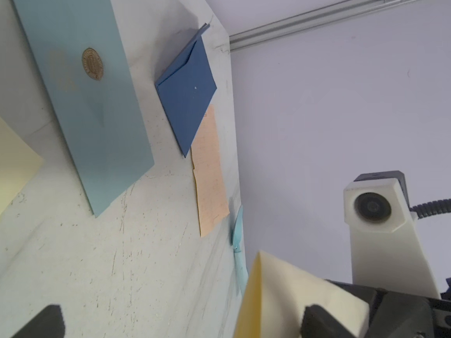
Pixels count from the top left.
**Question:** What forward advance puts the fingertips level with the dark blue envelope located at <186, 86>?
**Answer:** roughly 35.7 cm

